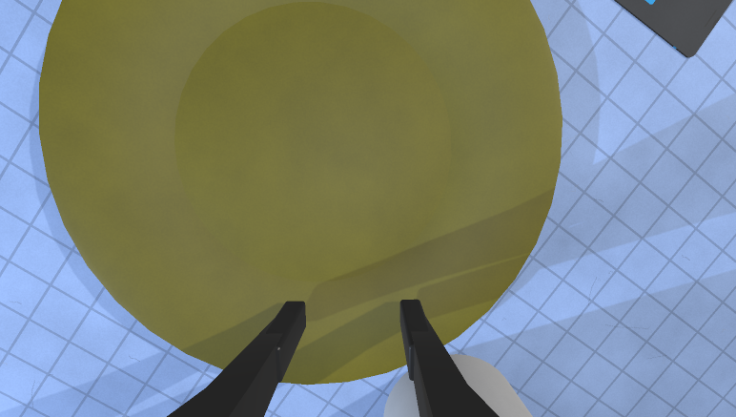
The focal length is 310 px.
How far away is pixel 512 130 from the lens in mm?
144

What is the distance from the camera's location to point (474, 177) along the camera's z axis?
15.0 cm

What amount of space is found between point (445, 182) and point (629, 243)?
0.110 m

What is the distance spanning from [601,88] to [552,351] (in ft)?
0.474

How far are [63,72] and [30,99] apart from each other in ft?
0.107

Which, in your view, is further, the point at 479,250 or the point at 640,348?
the point at 640,348

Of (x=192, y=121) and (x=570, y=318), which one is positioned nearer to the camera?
(x=192, y=121)

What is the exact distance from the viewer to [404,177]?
153 mm

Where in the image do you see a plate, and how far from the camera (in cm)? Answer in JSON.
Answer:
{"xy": [301, 157], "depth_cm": 15.1}

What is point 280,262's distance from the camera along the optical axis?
0.157 meters

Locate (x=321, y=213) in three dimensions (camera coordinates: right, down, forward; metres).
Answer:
(-0.023, 0.003, 0.154)

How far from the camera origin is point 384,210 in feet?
0.508

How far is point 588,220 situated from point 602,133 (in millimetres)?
46

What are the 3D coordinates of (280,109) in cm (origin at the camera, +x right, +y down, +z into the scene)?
(-4.1, -4.7, 14.8)

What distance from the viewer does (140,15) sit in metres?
0.135

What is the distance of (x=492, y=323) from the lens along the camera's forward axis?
168 mm

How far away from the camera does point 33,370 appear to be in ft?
0.538
